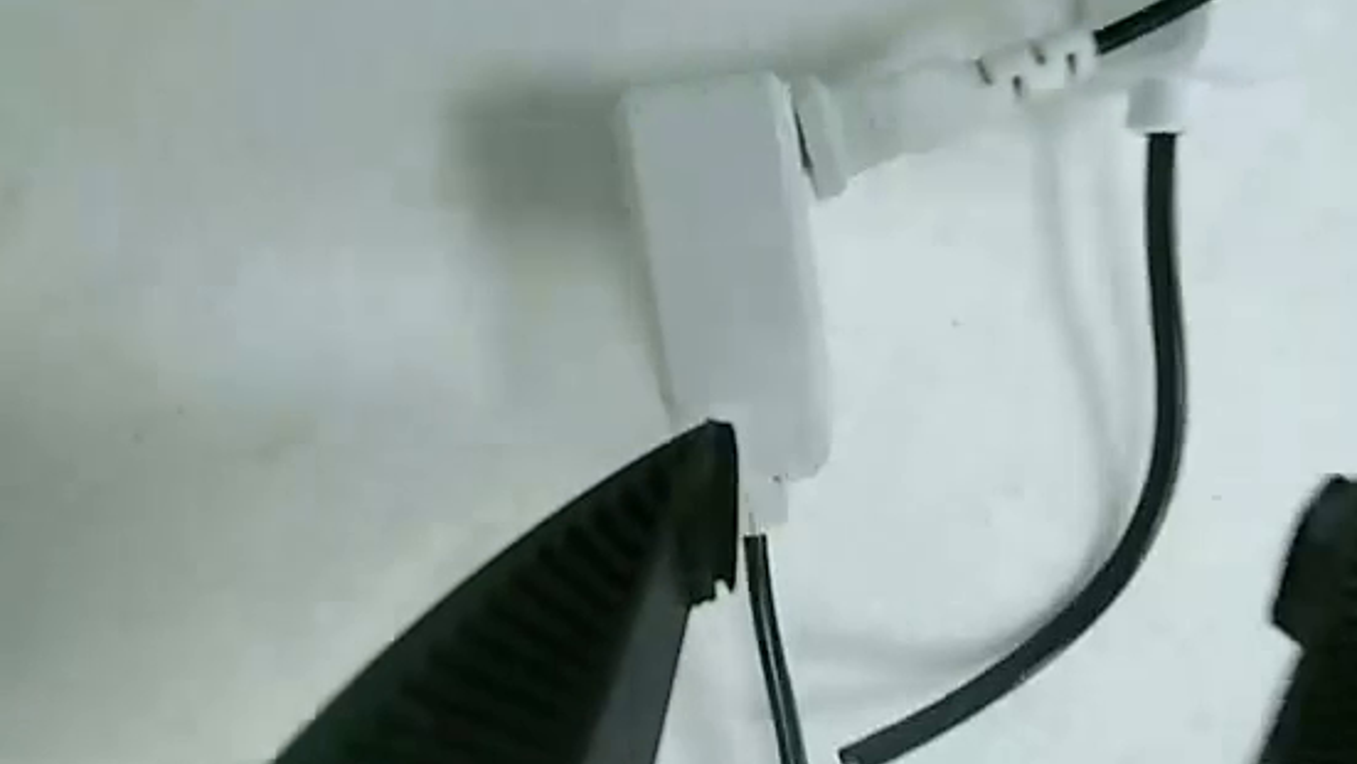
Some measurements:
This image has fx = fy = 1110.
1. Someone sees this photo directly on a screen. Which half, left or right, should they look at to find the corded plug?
Right
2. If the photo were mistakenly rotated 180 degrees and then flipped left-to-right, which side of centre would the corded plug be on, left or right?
Right
